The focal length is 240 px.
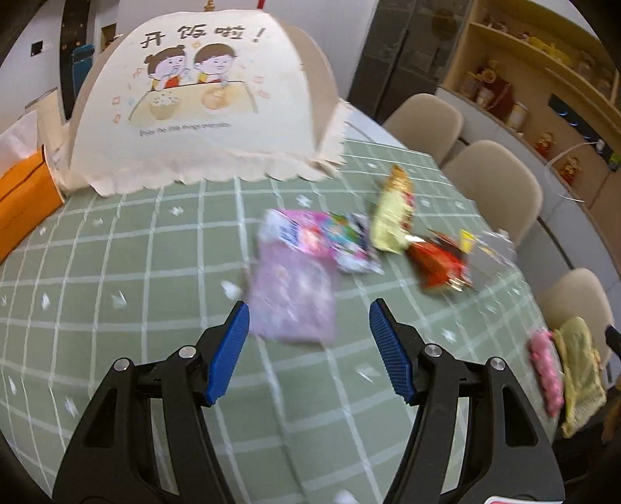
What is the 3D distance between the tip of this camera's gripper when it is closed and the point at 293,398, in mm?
69

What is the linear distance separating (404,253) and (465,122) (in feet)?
3.47

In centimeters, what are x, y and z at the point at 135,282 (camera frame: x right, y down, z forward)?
(-14.5, 2.9, 16.0)

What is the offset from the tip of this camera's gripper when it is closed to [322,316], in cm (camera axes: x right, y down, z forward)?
(1.2, 2.0, 5.4)

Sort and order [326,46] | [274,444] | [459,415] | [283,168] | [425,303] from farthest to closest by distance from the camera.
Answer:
[326,46] → [283,168] → [425,303] → [459,415] → [274,444]

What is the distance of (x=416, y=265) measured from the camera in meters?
0.24

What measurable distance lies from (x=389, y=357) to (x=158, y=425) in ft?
0.50

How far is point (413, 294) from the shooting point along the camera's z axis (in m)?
0.22

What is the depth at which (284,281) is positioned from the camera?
196 millimetres

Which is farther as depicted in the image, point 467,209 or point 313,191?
point 467,209

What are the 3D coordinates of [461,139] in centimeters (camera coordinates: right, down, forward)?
(73.5, -51.9, 88.0)

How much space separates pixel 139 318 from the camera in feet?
0.47

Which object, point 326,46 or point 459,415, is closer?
point 459,415

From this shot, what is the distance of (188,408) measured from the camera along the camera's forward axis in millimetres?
48

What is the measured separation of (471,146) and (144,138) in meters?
1.00

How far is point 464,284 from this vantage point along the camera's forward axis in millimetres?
210

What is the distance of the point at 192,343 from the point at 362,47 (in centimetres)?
204.0

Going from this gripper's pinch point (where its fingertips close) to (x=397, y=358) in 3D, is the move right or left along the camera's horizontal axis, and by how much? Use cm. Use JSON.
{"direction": "right", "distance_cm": 3.3}

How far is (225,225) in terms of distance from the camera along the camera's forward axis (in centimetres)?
21.9

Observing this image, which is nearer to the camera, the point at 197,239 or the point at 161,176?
the point at 197,239

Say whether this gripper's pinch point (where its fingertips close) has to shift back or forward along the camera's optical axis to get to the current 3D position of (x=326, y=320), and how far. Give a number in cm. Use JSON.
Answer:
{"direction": "forward", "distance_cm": 5.3}

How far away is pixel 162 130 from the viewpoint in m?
0.22

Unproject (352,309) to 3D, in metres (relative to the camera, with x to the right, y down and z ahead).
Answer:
(0.038, 0.052, 0.195)

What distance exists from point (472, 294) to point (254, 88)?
14.86 inches

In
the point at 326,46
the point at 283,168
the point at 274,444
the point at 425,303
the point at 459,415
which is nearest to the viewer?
the point at 274,444

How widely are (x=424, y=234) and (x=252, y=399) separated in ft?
0.89

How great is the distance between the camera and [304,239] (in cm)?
22.0
